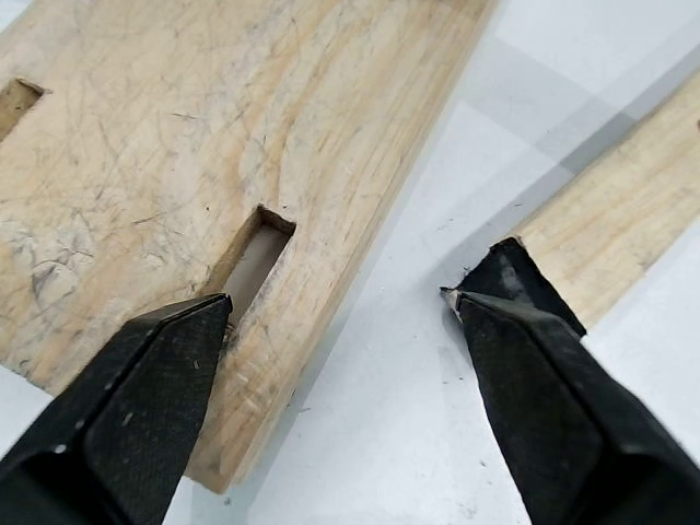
Pixel column 426, row 20 sits 5.1 in from the camera.
The distance of pixel column 426, row 20 from pixel column 552, row 79 is about 2.5 in.
Comparing how far pixel column 552, row 79 and pixel column 301, row 420 are from the camera, the nearer is pixel column 301, row 420.
Relative to the camera, pixel column 321, row 438 sits at a depth of 4.3 in.
Pixel column 301, row 420 lies at a distance from pixel column 528, row 162 of about 5.2 in.
